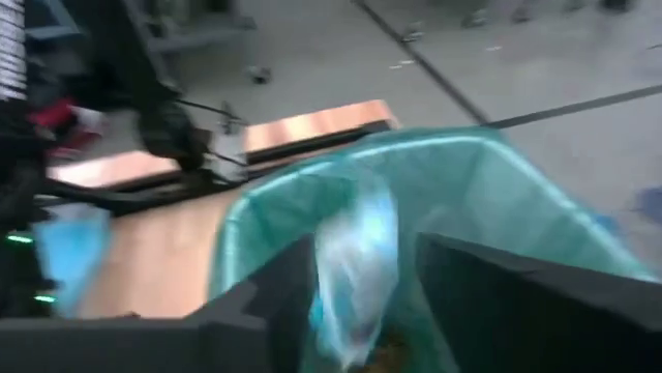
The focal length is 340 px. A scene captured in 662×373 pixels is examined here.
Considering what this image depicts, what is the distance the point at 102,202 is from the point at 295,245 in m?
0.58

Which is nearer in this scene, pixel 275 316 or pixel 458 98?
pixel 275 316

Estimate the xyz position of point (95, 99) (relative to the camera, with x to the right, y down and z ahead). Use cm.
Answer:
(-154.8, -57.7, 216.9)

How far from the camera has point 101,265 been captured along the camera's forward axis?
0.51 meters

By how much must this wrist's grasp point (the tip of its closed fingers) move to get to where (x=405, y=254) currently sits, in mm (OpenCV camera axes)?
(42, 29, 131)

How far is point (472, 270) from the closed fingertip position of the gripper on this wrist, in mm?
40

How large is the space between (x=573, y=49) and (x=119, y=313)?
119.68 inches

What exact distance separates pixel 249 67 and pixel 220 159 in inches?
85.39

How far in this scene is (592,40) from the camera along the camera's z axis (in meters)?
2.45

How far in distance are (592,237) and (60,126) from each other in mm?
2380

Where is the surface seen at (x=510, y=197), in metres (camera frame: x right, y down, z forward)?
(0.106, 0.005, 0.199)

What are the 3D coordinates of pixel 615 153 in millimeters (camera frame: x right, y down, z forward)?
(1429, -174, 1676)

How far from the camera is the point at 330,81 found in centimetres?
232.9

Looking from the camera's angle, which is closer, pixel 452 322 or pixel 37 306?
pixel 452 322

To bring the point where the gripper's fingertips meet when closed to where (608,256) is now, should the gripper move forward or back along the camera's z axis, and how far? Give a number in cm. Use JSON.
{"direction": "forward", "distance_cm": 4.1}

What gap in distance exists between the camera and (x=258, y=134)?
71.2 centimetres

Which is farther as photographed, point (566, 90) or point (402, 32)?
point (402, 32)

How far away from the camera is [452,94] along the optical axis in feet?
6.96

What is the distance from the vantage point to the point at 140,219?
0.57 meters

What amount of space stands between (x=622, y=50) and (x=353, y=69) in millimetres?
1883

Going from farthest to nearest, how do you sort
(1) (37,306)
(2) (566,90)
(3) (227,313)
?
(2) (566,90), (1) (37,306), (3) (227,313)

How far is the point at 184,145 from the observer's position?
20.10 inches

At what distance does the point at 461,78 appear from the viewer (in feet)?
7.37

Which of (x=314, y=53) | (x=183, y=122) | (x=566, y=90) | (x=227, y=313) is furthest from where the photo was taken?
(x=314, y=53)

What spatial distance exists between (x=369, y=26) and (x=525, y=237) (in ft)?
10.11

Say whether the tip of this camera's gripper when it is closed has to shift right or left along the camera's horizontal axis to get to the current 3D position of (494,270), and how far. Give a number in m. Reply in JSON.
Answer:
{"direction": "right", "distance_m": 0.023}

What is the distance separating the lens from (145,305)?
46.2cm
